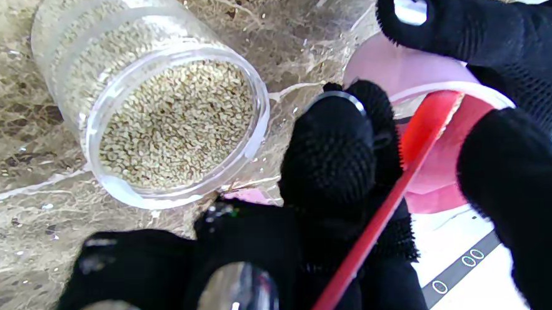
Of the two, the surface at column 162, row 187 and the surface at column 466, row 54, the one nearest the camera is the surface at column 466, row 54.
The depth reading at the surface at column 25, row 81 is 19 centimeters.
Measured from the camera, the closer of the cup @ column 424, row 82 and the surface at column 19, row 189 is the cup @ column 424, row 82.
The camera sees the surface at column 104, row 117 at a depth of 14 centimeters.
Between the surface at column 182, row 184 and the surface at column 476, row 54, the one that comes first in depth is the surface at column 476, row 54.
